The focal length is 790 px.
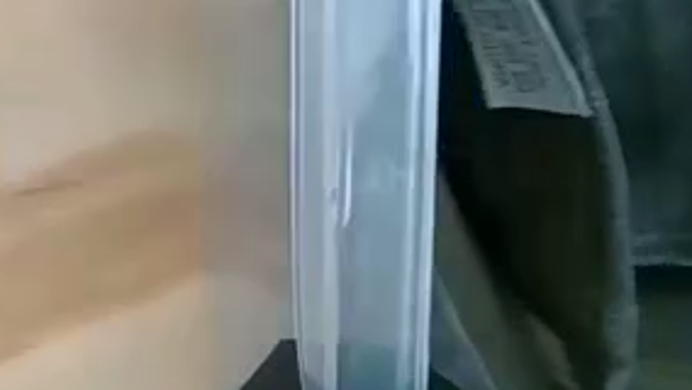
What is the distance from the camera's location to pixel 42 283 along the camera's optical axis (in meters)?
0.210

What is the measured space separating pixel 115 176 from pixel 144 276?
0.030m

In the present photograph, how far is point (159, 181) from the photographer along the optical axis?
0.220m

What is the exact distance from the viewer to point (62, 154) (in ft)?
0.678

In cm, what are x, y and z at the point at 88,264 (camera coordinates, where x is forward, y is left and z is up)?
(21.4, 7.2, -1.9)

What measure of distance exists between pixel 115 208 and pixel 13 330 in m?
0.044

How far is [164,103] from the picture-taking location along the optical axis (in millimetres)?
217

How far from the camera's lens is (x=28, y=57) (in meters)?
0.199

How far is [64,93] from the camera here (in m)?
0.205

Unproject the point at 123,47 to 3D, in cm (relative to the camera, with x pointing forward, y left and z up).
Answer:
(20.9, 6.0, 3.9)

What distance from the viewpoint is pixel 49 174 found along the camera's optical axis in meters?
0.206

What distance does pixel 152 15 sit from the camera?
0.212m

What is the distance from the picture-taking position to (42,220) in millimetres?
207

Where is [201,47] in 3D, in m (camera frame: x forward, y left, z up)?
(0.219, 0.041, 0.041)

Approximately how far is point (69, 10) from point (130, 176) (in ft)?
0.152
